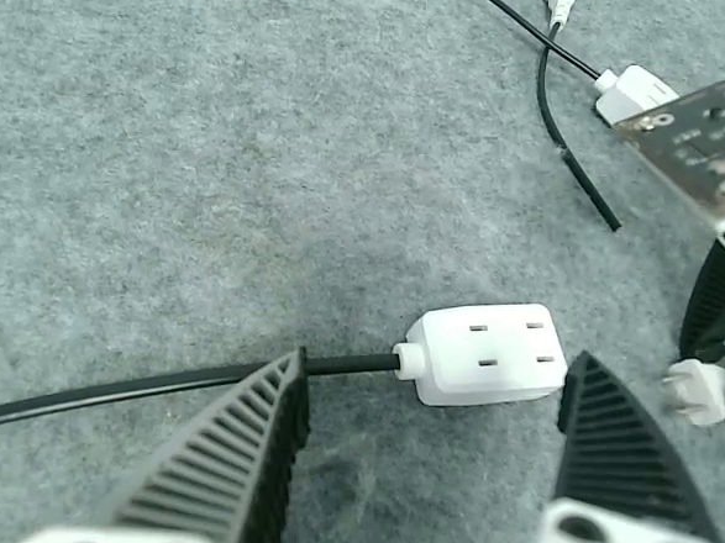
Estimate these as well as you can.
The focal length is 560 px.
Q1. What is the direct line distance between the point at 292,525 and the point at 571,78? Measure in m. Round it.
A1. Just about 0.25 m.

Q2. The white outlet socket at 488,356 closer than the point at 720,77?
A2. Yes.

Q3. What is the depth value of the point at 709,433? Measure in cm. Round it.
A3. 21 cm.

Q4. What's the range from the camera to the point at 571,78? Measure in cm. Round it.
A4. Maybe 29 cm.

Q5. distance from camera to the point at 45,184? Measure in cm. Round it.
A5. 19 cm, roughly.

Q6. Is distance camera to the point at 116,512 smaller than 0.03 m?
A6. No.

